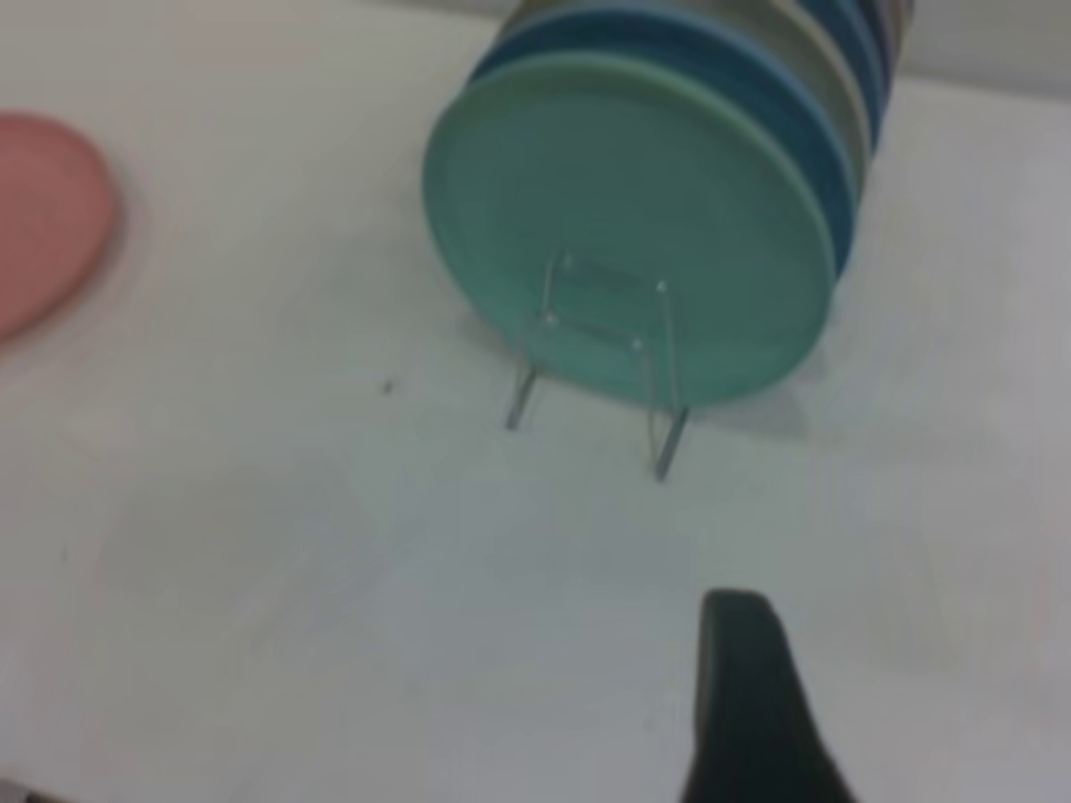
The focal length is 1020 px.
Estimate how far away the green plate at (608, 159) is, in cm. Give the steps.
True size ≈ 19.4 cm
Edges: (457, 100), (802, 359)
Apparent size = √((802 − 457)² + (359 − 100)²) = 431 px
Depth = focal length × true size / apparent size = 1020 × 19.4 / 431 = 45.9 cm
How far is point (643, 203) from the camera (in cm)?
45.2
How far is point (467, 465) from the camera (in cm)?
52.9
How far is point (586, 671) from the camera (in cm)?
46.4
